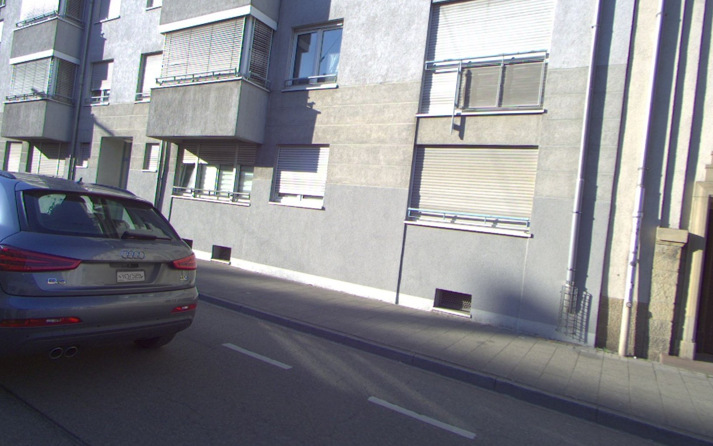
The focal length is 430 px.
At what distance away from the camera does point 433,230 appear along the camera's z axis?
318 inches

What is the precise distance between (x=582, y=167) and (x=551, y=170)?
0.49 metres

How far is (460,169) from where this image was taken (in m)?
7.98

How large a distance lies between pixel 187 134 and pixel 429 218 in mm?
6453

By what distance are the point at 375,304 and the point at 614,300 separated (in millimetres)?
4006

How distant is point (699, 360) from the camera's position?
6034 mm

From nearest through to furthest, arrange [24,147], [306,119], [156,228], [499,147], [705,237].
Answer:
[156,228] → [705,237] → [499,147] → [306,119] → [24,147]

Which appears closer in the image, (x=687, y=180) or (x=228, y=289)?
(x=687, y=180)

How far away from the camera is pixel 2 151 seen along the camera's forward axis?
18.9 meters

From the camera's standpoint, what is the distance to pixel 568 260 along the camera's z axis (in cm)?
678

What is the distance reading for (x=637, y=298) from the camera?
6.32 m

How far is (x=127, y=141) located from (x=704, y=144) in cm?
1502

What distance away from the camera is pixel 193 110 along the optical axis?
1075 centimetres

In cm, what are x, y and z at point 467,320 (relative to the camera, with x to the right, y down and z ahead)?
(195, 165, 757)

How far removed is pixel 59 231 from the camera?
3028 millimetres

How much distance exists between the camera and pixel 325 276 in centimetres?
930

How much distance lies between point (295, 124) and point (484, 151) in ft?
14.8

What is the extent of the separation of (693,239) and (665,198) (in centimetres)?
67

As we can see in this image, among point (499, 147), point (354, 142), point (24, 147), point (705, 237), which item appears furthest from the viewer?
point (24, 147)

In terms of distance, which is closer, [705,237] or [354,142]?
[705,237]

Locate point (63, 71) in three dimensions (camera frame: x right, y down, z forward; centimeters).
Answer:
(-1033, -514, 1555)

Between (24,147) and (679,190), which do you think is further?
(24,147)

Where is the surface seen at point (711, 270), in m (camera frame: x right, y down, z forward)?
(5.38, 0.69, 6.44)
